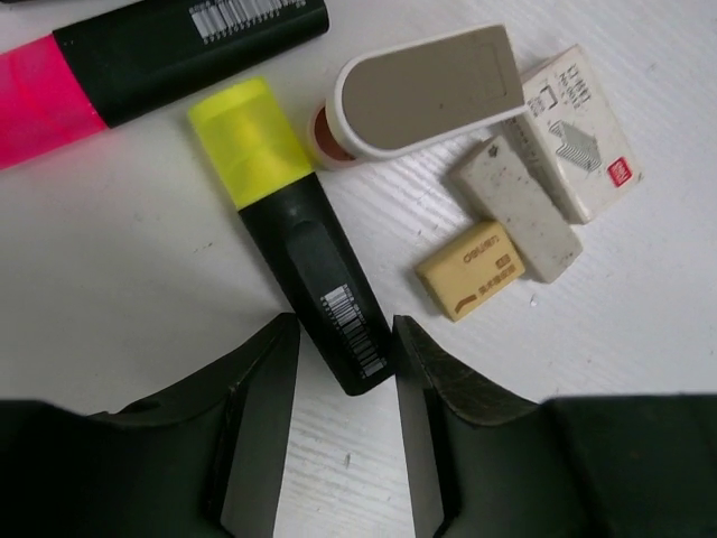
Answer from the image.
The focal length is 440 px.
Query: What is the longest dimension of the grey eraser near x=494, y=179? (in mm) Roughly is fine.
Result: About 55 mm
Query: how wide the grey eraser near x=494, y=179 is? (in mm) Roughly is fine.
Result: About 20 mm
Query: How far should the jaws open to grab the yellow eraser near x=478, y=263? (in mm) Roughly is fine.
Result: About 33 mm
